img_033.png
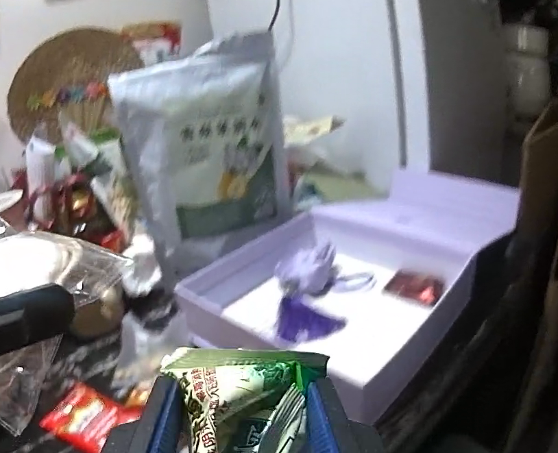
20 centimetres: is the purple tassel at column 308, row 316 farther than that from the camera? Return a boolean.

True

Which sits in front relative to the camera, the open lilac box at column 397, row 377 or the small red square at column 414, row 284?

The open lilac box is closest.

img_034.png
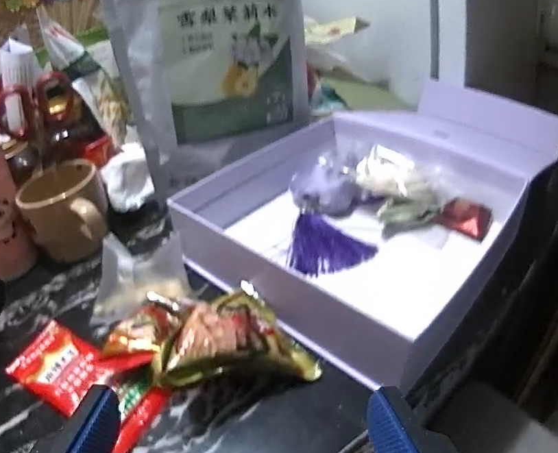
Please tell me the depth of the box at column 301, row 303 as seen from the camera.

It's roughly 25.6 centimetres from the lens.

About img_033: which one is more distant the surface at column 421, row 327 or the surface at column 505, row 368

The surface at column 505, row 368 lies farther out.

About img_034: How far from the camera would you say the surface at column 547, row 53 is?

The depth is 95.7 centimetres.

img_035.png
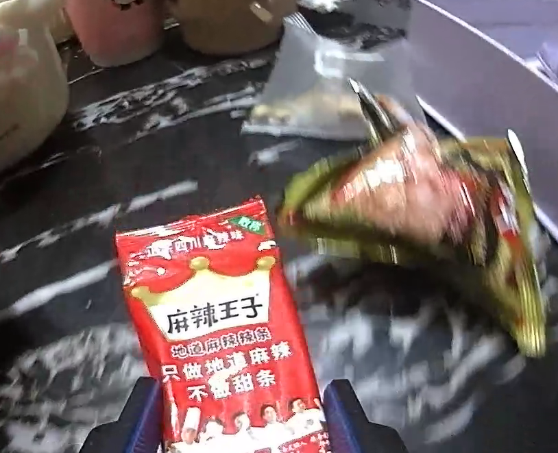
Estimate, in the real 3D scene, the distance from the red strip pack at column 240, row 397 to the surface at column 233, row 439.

The distance is about 1.2 centimetres.

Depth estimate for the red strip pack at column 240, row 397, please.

That's 10.9 centimetres.

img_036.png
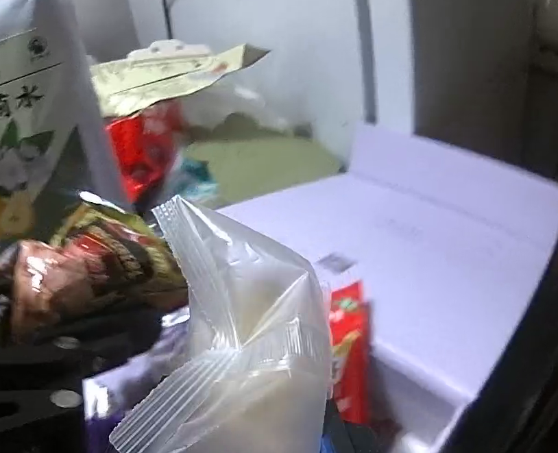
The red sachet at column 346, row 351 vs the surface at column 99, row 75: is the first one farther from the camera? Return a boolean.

False

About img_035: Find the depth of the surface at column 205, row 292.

Close to 13.4 centimetres.

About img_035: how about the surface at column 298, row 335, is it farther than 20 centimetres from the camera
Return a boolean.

False

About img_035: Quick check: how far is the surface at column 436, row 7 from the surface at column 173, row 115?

That's roughly 15.0 centimetres.

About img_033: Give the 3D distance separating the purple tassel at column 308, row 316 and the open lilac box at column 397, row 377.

Just about 13.3 centimetres.

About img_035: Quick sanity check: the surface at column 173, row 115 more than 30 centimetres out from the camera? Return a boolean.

False

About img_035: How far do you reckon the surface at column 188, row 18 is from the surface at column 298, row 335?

About 21.1 centimetres apart.

